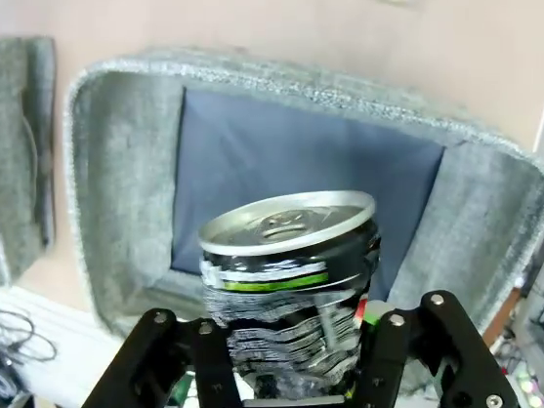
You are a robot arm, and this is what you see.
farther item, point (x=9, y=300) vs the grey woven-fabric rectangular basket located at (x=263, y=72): point (x=9, y=300)
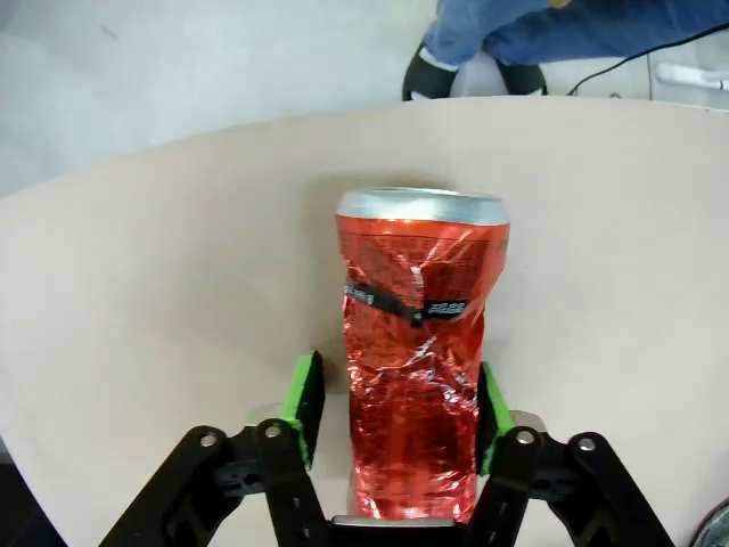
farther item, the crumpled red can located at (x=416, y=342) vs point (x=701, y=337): point (x=701, y=337)
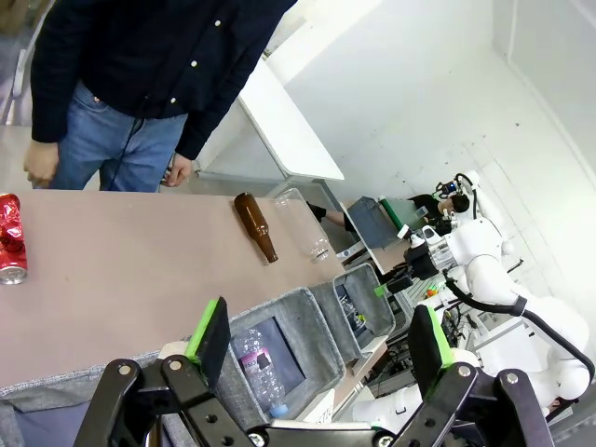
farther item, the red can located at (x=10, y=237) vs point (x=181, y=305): point (x=181, y=305)
